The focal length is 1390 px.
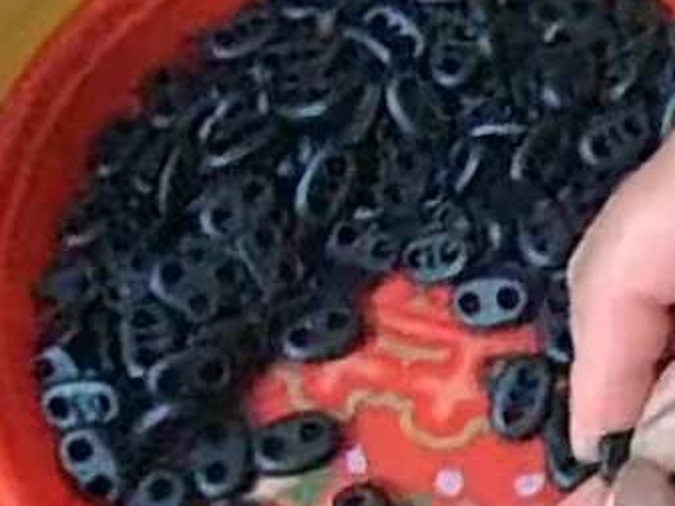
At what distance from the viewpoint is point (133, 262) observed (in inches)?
14.37

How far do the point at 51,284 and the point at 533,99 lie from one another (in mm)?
134

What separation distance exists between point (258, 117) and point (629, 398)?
14.8 centimetres

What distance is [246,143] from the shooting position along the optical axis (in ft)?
1.19

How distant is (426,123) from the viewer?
366mm

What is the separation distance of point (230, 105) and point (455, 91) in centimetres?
6.0

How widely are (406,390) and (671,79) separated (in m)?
0.11

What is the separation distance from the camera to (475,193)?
1.182 ft

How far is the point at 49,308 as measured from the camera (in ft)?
1.20

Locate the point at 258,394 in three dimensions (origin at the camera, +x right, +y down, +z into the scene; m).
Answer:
(-0.020, 0.036, 0.356)

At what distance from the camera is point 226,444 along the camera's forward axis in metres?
0.35

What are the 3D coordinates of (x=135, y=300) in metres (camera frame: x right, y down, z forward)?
(-0.050, 0.012, 0.360)

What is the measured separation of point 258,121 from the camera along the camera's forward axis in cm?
36.5

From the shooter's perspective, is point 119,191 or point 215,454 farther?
point 119,191

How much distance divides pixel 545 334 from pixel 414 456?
0.149 ft

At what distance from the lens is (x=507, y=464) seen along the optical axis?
33.7 cm

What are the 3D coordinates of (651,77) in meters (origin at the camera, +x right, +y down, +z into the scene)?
(0.084, -0.047, 0.365)

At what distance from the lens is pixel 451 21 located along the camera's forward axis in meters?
0.38

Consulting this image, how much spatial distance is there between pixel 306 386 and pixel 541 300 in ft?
0.21

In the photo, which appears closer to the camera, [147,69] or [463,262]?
[463,262]

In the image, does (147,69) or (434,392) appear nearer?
(434,392)
